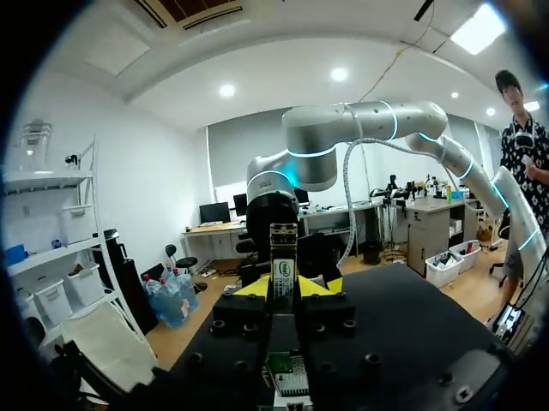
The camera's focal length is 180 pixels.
The surface at (267, 92) further away than the optical module at (283, 256)?
=> yes
From this vantage point, how far off is the surface at (336, 100)? In feet, please.
=> 8.7
Can you estimate how far the optical module at (283, 256) is from the surface at (343, 120)? In feet, please.
=> 0.9
From the camera, how far is the surface at (343, 120)? In feet, please.
=> 1.0
